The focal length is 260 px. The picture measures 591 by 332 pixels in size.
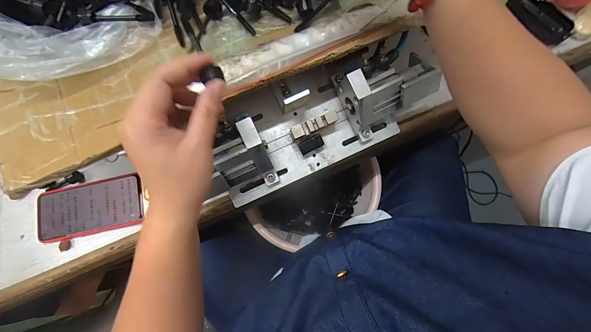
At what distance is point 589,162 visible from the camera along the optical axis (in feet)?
0.670

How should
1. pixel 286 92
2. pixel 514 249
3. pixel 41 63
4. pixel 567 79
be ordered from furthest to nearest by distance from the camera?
pixel 286 92, pixel 41 63, pixel 567 79, pixel 514 249

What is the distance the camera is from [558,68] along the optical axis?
23.3cm

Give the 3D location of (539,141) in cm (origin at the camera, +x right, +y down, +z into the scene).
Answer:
(23.4, -2.3, 24.6)

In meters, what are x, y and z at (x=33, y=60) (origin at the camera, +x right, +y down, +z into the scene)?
(-0.260, -0.105, 0.254)

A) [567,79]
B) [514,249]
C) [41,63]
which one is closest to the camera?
[514,249]

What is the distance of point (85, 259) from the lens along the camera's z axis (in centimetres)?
38.0

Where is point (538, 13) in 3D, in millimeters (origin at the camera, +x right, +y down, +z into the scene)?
(424, -267, 448)

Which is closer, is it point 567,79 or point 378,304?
point 378,304

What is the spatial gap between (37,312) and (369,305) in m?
0.944

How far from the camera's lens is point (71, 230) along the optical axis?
15.18 inches

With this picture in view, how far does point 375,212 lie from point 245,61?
405mm

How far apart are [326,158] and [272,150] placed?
0.273ft

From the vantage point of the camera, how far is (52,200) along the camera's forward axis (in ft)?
1.283

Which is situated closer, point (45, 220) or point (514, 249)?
point (514, 249)

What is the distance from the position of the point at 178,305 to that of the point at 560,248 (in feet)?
1.001

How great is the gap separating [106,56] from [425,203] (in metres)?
0.579

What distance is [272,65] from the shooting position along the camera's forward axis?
0.279 m

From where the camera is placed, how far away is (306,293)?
0.801ft

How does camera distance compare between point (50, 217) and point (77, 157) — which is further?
point (50, 217)

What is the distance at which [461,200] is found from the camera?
54.1 cm

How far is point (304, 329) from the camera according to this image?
221mm

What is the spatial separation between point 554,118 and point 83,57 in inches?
18.73
